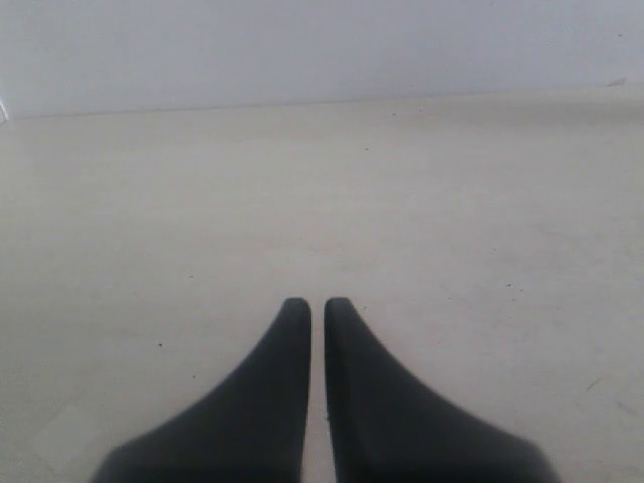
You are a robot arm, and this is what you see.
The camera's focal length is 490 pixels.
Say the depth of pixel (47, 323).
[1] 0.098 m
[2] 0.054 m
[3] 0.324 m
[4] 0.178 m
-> [3]
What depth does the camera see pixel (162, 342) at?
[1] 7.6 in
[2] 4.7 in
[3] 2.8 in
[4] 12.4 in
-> [4]
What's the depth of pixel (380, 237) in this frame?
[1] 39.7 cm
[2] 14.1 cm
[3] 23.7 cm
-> [1]
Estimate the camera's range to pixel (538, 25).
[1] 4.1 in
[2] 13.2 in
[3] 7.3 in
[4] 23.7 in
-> [4]
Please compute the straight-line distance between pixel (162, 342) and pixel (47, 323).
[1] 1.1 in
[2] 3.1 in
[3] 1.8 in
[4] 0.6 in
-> [2]
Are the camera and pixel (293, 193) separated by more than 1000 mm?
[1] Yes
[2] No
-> [2]
